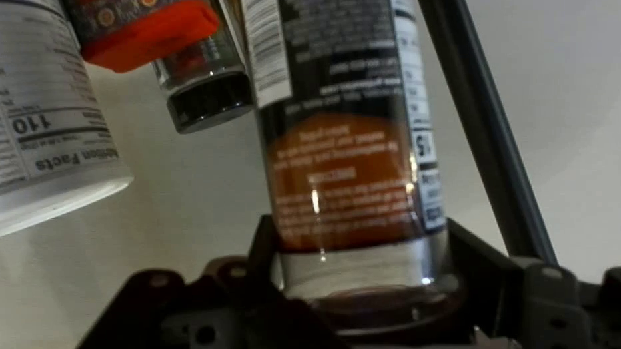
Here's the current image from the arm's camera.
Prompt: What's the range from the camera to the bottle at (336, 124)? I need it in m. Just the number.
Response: 0.121

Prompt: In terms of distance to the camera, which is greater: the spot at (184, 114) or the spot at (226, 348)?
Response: spot at (184, 114)

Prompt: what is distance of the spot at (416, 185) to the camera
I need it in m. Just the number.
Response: 0.126

